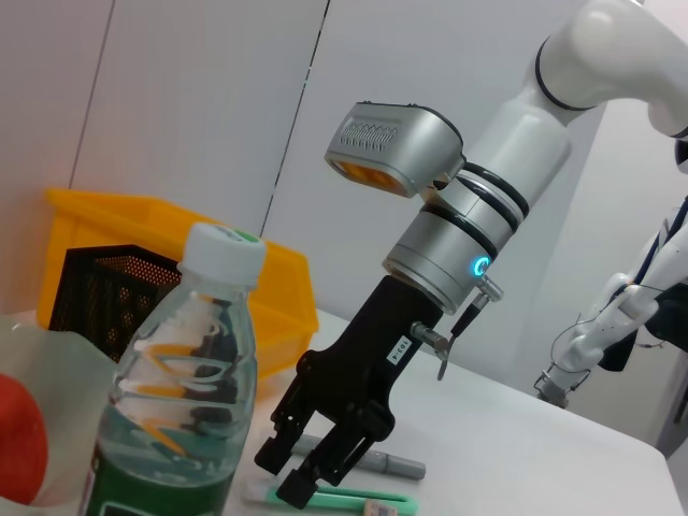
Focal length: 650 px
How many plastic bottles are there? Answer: One bottle
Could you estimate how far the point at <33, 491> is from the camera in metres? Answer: about 0.321 metres
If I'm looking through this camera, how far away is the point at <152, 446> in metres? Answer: about 0.249 metres
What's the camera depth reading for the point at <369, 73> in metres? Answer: about 0.897 metres
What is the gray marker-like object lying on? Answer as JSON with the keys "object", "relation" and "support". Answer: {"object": "gray marker-like object", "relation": "on", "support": "white table"}
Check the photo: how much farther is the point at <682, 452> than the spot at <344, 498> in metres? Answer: about 1.422 metres
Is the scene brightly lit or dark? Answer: The scene is brightly lit.
